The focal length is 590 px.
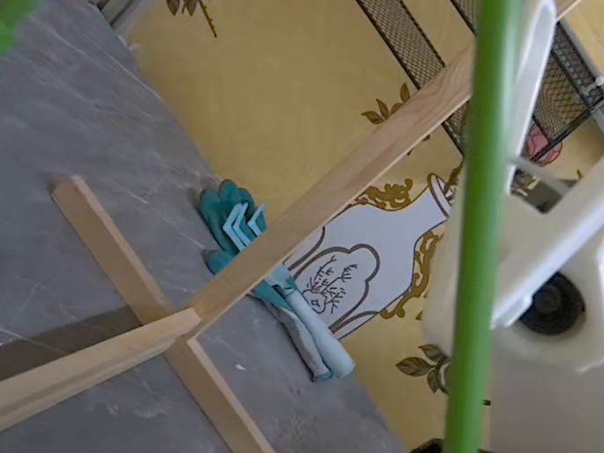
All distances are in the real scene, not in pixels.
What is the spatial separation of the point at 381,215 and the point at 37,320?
0.43 metres

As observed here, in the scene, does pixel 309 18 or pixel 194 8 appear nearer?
pixel 309 18

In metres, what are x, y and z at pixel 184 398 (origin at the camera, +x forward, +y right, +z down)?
(0.467, -0.085, 0.125)

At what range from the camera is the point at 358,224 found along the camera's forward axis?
29.82 inches

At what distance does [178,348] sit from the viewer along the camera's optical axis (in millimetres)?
476

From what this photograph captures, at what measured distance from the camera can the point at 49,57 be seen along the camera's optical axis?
0.63 metres

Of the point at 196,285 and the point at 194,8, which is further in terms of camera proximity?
the point at 194,8

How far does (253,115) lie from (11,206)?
375 mm

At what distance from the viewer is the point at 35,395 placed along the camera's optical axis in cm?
33.0

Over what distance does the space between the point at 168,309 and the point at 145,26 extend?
469 mm

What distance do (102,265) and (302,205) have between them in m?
0.17

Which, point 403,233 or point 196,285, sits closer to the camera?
point 196,285

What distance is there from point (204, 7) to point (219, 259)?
1.134 ft

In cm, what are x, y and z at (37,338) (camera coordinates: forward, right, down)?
(41.2, -16.1, 6.9)

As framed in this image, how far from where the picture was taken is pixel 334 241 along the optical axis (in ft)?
2.53

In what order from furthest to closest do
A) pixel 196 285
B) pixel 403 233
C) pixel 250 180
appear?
pixel 250 180 > pixel 403 233 > pixel 196 285

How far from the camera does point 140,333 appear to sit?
1.355 ft

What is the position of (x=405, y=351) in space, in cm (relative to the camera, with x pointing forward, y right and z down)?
(74.5, 13.6, 15.1)

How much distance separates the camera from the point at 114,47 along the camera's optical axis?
752 millimetres

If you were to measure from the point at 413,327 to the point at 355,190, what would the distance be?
371 mm

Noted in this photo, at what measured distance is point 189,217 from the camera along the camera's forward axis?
64.2cm

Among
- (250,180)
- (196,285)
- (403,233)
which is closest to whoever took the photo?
(196,285)

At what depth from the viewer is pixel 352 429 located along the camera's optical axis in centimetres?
61.9
